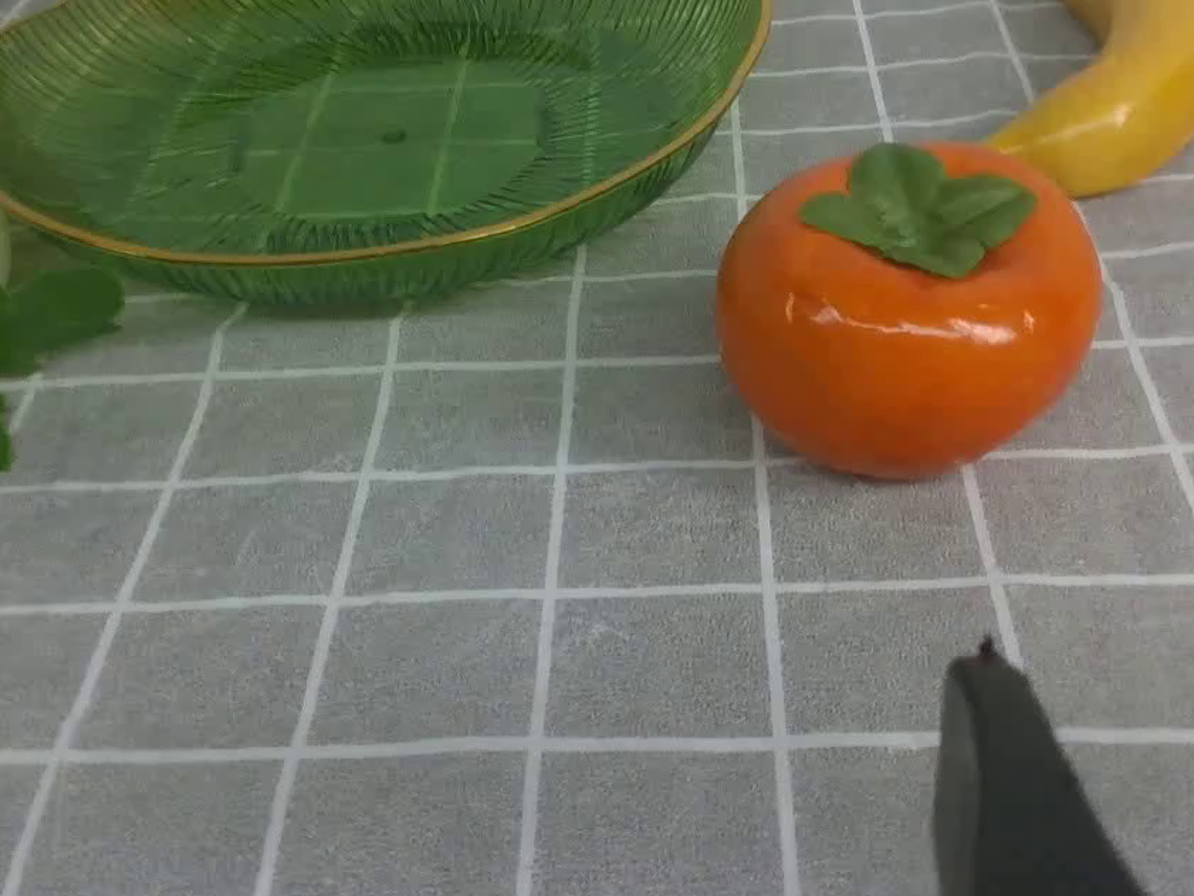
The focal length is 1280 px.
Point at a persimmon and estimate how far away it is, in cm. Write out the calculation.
Position in the image: (907, 318)
Edges: (717, 310), (1099, 310)
Apparent span = 1099 - 717 = 382 px
Physical span ≈ 7.8 cm
Depth = focal length × physical span / apparent span = 1280 × 7.8 / 382 = 26.1 cm
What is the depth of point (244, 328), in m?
0.36
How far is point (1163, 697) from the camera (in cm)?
25.0
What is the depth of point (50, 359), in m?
0.35
